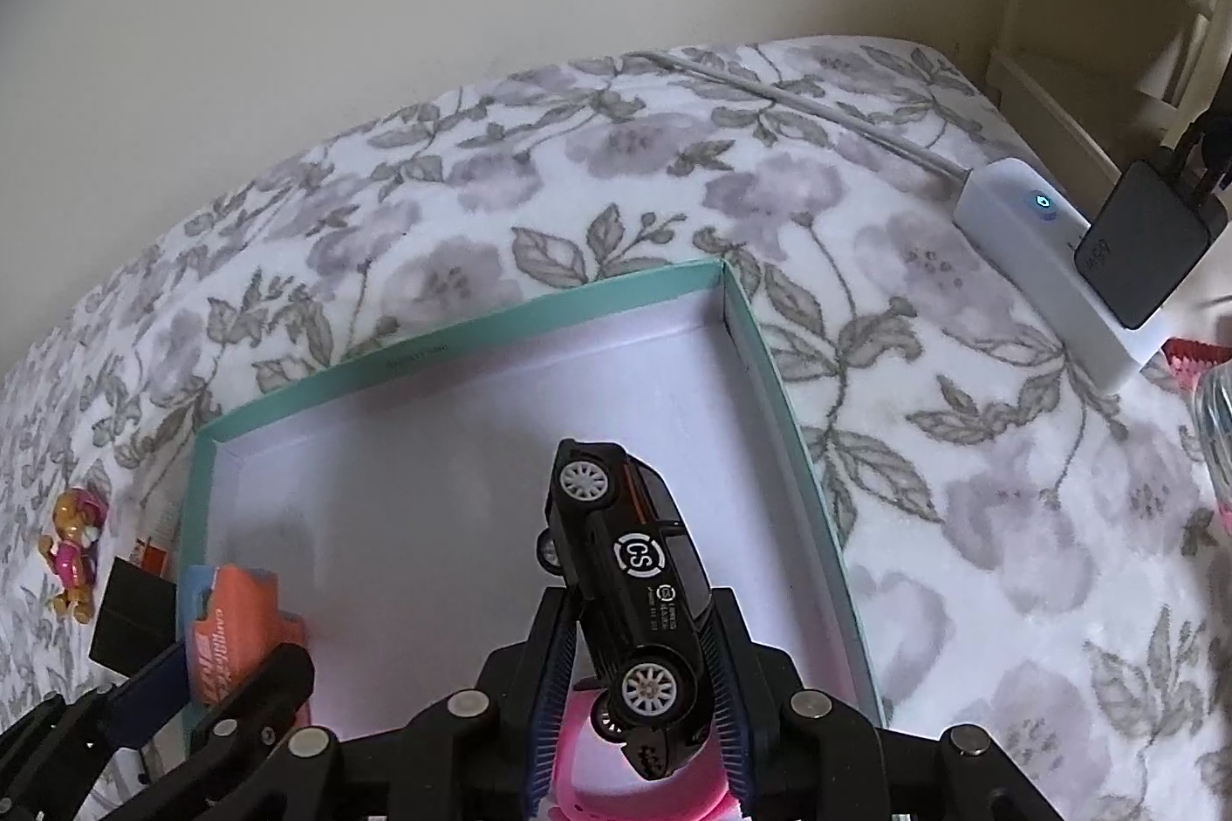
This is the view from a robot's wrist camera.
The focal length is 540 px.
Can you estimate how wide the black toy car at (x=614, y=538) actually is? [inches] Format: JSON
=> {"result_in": 1.0}
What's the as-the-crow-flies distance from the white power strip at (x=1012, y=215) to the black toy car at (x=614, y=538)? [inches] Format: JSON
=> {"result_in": 8.5}
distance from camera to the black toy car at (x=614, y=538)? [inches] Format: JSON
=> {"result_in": 4.2}
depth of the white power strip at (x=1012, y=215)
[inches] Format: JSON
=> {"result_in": 6.7}
